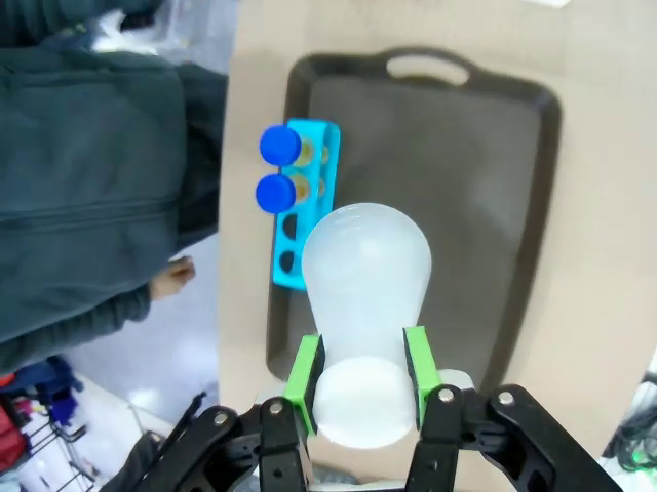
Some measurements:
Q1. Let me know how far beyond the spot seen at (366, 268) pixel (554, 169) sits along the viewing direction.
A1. 131 millimetres

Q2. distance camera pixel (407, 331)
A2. 143 millimetres

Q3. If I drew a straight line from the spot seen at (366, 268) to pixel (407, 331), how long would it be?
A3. 49 millimetres

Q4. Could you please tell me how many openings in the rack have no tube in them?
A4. Two openings.

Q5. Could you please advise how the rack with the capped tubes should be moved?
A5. Keep it upright and steady.

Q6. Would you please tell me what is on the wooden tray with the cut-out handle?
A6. The tray with the cut-out handle is dark grey-brown and doesn't look wooden, and a blue rack rests on its edge.

